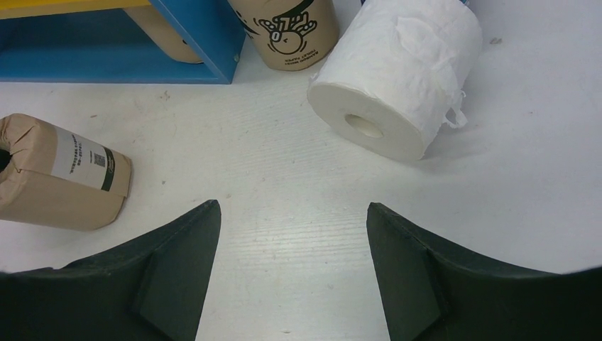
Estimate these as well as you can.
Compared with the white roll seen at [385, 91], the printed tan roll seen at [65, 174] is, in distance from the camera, farther.
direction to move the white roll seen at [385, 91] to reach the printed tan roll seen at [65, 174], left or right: left
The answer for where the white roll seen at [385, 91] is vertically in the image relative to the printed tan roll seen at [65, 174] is up.
